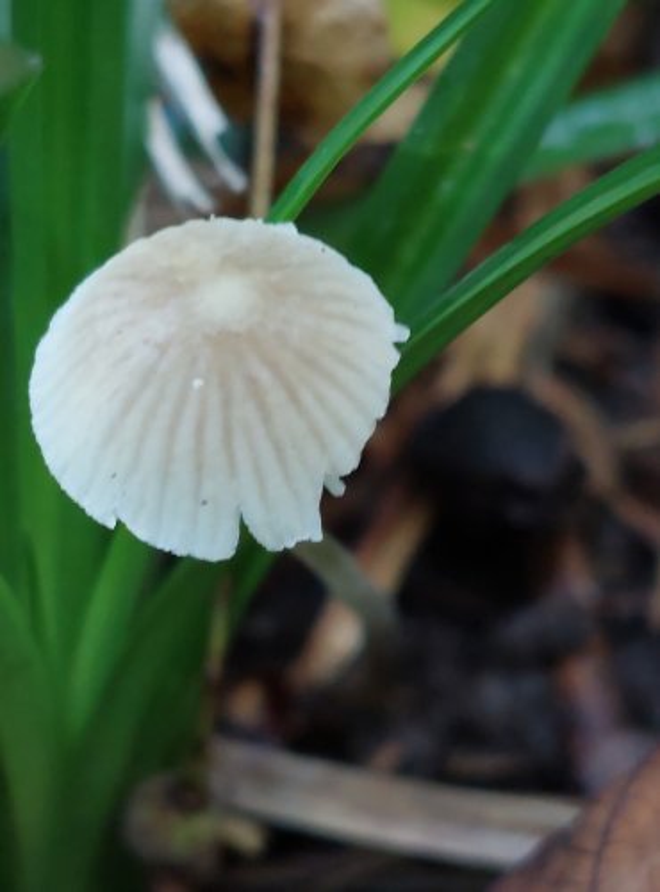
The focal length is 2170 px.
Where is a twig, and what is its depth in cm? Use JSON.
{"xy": [384, 807], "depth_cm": 16.7}
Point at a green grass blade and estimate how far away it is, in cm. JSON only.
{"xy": [107, 623], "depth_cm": 14.6}
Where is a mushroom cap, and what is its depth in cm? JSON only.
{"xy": [213, 386], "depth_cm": 12.2}
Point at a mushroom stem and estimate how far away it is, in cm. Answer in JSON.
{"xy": [348, 586], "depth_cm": 16.2}
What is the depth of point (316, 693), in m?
0.186
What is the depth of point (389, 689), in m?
0.187
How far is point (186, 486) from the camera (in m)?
0.123
